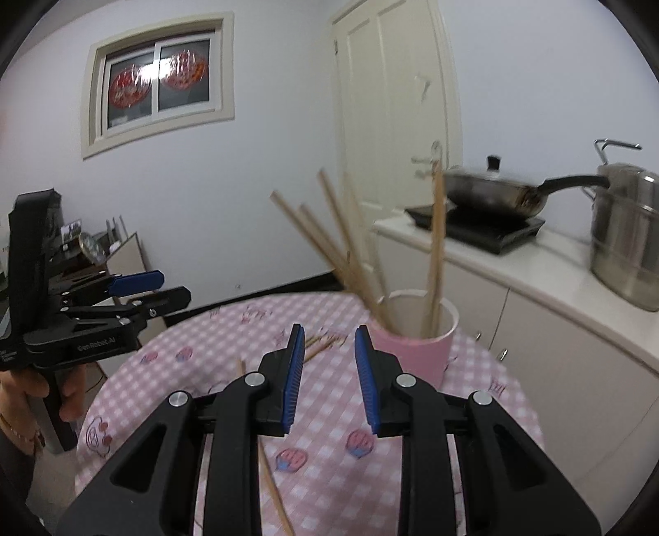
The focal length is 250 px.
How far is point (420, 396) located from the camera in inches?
2.81

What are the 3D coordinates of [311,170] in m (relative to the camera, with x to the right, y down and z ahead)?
(-0.111, -0.648, 1.584)

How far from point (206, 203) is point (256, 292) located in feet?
2.27

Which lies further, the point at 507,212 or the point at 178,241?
the point at 178,241

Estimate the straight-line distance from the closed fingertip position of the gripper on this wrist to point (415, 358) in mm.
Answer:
94

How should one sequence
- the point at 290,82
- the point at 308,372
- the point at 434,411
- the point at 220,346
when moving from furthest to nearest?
the point at 290,82 > the point at 220,346 > the point at 308,372 > the point at 434,411

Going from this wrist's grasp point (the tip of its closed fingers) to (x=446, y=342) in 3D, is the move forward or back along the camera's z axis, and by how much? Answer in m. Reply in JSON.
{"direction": "forward", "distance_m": 0.054}

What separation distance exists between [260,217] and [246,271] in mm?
374

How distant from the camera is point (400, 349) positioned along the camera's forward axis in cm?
18.5

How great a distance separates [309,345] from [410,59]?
123.2cm

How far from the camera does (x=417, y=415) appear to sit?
0.208ft

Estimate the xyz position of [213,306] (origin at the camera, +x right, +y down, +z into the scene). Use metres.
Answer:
(-0.782, 0.260, 1.614)

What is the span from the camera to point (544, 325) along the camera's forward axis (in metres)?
0.29

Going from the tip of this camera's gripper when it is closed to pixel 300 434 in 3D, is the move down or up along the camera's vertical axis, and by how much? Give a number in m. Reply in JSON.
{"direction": "down", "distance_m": 0.126}

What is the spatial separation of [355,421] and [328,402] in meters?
0.04

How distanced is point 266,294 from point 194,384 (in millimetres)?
1505

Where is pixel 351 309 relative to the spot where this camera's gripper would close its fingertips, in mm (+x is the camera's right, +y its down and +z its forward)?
(37, 31, 286)

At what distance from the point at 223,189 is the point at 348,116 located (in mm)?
888

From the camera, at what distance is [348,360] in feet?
1.01

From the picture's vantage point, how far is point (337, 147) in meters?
1.59

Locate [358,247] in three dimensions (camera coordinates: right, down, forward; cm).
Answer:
(20.3, -14.3, 168.9)

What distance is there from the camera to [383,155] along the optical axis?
123.0cm

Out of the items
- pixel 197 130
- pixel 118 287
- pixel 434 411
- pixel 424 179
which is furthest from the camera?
pixel 197 130

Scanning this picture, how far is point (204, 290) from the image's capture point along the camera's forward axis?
1544mm

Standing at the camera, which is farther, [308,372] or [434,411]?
[308,372]

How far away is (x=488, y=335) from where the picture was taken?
1.302 feet

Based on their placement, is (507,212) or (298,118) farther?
(298,118)
